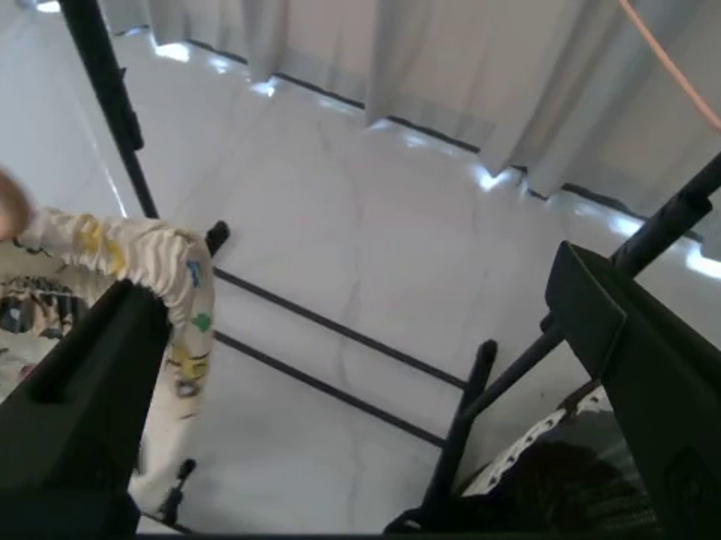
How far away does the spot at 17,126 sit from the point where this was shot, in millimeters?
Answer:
Approximately 1298mm
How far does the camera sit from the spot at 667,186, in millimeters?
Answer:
Approximately 1236mm
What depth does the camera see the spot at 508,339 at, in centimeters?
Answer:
Approximately 115.6cm
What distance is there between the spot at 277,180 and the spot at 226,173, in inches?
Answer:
Approximately 5.6in
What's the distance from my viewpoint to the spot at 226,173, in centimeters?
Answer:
Approximately 131.4cm
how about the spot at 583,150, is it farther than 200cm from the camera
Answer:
Nope
